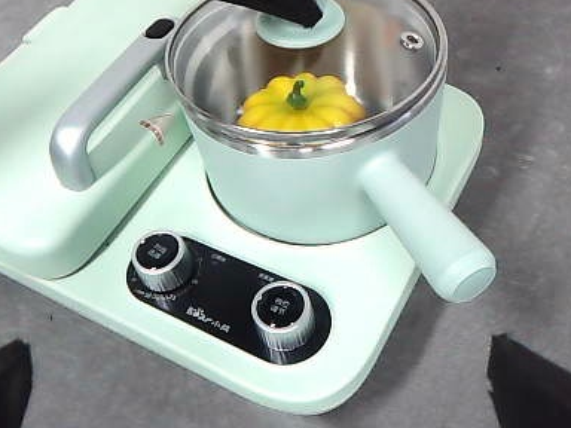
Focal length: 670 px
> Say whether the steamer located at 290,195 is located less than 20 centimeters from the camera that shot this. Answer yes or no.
no
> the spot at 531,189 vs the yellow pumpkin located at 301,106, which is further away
the spot at 531,189
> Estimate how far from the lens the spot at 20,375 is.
roughly 11.7 centimeters
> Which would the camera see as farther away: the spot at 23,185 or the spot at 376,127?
the spot at 23,185
